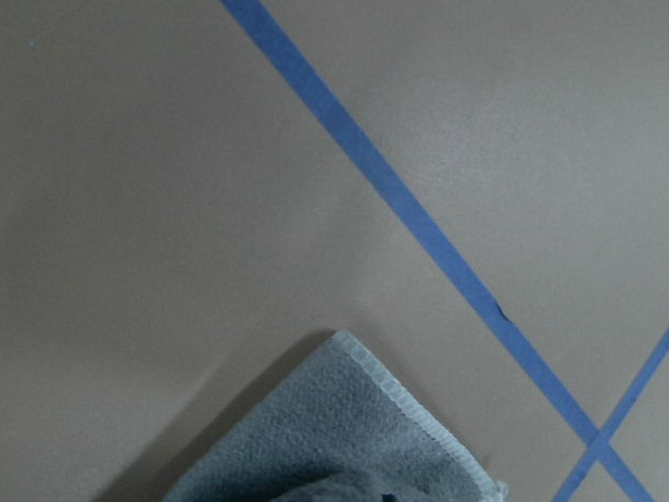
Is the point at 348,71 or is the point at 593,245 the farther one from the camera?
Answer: Of the point at 348,71 and the point at 593,245, the one sitting further away is the point at 593,245.
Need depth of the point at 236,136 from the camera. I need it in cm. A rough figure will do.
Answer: The point at 236,136 lies at roughly 16 centimeters from the camera.
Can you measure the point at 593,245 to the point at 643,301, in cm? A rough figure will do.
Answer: The estimated distance from the point at 643,301 to the point at 593,245 is 5 centimeters.
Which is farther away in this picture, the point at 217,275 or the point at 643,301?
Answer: Of the two, the point at 217,275 and the point at 643,301, the farther is the point at 643,301.
